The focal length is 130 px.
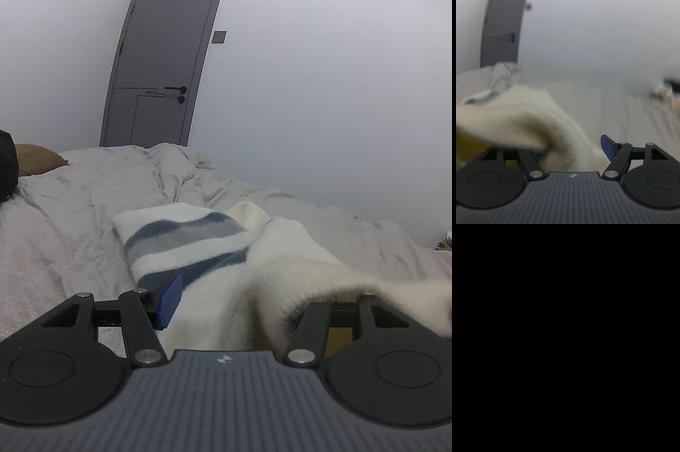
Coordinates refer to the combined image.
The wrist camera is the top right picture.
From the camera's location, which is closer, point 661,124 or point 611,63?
point 661,124

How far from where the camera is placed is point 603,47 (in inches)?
45.63

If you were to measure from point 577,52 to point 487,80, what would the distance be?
949 millimetres

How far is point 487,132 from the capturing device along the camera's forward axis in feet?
0.267

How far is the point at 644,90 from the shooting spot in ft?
3.858

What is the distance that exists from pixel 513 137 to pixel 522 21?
5.968 feet

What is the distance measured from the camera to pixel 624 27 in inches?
39.13

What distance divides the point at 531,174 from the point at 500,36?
211.3 cm

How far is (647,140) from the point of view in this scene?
34.6cm

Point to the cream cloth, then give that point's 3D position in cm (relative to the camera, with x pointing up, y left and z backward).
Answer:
(531,124), at (-0.9, 2.7, -9.3)

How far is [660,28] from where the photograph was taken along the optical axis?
0.843 m

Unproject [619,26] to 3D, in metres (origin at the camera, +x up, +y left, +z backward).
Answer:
(0.855, -0.497, -1.006)

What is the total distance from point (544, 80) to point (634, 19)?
42.46 inches

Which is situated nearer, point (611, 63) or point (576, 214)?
point (576, 214)

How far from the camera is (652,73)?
42.40 inches

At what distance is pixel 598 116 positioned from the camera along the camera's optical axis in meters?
0.456

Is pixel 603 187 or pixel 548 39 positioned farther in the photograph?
pixel 548 39

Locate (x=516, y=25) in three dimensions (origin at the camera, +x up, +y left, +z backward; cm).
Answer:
(116.9, 71.9, -136.6)
